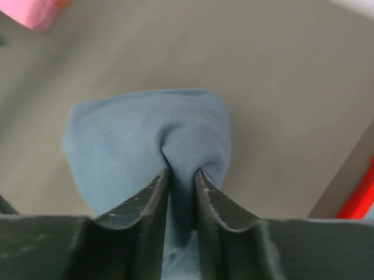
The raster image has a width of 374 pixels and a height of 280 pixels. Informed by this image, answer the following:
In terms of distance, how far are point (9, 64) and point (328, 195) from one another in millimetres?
736

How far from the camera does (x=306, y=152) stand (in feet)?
1.303

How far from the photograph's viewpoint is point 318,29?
16.96 inches

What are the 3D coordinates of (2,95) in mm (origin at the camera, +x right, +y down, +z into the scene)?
(-431, -108, 530)

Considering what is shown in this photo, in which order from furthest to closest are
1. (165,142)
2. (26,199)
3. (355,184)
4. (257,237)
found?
(26,199) → (355,184) → (165,142) → (257,237)

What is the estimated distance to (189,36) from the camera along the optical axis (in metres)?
0.474

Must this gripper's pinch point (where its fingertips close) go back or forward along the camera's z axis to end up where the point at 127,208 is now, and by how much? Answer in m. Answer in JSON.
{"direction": "back", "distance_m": 0.066}

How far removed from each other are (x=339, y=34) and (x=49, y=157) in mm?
625

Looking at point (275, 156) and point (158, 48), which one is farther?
point (158, 48)

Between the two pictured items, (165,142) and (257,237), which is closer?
(257,237)

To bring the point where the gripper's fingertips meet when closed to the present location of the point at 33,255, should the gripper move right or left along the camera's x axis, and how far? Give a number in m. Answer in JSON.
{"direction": "left", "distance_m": 0.017}

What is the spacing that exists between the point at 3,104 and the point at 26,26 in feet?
0.608

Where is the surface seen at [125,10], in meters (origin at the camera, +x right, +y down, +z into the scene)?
(-0.138, -0.298, 0.513)

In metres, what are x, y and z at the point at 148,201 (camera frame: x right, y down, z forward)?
(-0.015, 0.024, 0.090)

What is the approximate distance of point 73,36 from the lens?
525mm

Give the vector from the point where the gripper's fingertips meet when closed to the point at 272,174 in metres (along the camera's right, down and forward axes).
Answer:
(0.153, 0.037, 0.252)

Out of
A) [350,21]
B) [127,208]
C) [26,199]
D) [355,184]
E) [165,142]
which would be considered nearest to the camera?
[127,208]

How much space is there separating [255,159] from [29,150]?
0.472m

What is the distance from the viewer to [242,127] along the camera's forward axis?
424mm

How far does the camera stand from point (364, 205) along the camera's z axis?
310 mm

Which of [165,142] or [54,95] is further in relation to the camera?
[54,95]

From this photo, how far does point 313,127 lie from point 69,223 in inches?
17.44

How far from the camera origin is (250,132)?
0.419 meters

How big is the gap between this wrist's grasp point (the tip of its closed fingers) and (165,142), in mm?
25

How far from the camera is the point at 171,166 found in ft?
0.489

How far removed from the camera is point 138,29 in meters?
0.499

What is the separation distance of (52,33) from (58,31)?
15mm
